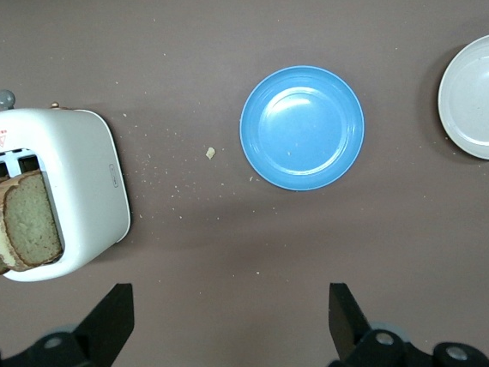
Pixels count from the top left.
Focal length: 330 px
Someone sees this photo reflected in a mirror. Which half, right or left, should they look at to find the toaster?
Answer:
right
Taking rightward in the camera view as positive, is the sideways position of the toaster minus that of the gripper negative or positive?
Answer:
negative
